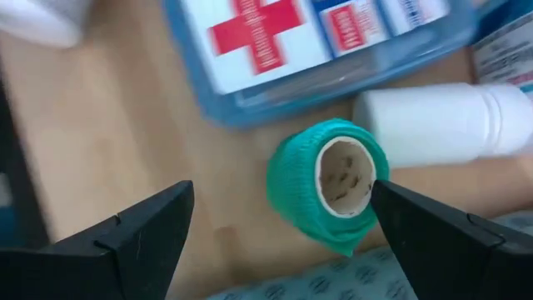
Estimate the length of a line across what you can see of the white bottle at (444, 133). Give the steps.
Real size: about 3.8 cm
Opposite edges: (441, 85), (446, 163)
Size in pixels = sqrt((446 - 441)^2 + (163 - 85)^2) = 78 px
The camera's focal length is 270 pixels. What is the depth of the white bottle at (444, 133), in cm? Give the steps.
Depth = focal length * real size / size in pixels = 270 * 3.8 / 78 = 13.2 cm
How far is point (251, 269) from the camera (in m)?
0.152
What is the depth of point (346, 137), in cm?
10.9
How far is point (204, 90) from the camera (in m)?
0.123
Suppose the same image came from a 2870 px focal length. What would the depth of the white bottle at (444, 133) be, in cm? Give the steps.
Depth = focal length * real size / size in pixels = 2870 * 3.8 / 78 = 139.8 cm
